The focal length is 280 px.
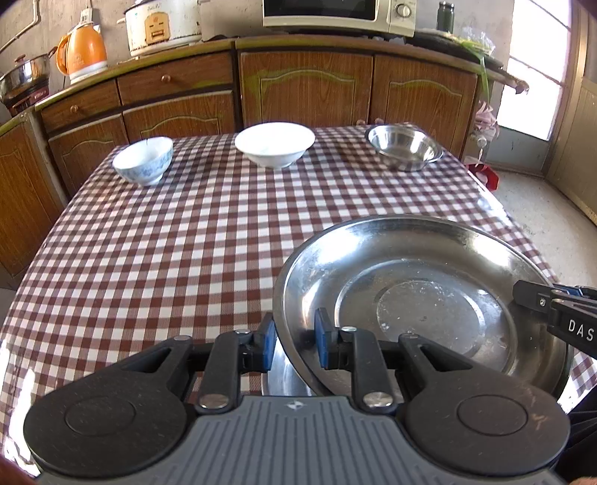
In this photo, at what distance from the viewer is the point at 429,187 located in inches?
18.86

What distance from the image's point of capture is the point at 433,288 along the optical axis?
0.197 metres

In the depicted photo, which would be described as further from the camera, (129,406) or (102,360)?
(102,360)

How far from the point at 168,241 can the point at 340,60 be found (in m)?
0.650

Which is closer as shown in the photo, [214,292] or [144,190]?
[214,292]

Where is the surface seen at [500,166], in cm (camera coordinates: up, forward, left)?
(62.7, 153.4, -146.2)

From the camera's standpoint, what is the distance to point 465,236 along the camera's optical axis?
210 millimetres

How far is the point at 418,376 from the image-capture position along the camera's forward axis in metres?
0.069

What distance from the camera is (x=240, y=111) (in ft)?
2.406

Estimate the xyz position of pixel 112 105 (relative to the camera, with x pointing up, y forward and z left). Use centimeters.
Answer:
(47.0, 64.5, 58.4)

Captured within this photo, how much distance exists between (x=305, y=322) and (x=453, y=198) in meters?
0.431

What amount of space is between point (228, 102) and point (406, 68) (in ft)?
1.744

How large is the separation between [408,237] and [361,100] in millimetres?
663

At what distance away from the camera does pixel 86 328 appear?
26.9cm

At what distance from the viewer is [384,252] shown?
0.219 meters

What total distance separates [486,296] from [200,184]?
0.472 m

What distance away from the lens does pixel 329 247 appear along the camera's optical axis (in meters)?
0.206

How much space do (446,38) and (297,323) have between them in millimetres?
997

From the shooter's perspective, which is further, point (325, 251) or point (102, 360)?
point (102, 360)

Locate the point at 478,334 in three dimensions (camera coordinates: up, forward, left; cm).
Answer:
(-5.7, 16.3, -13.0)

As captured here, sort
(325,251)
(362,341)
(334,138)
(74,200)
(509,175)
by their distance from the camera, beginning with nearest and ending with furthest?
(362,341), (325,251), (74,200), (334,138), (509,175)

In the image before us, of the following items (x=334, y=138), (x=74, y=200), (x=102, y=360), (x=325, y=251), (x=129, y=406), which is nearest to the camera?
(x=129, y=406)

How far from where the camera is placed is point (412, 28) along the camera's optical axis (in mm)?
587
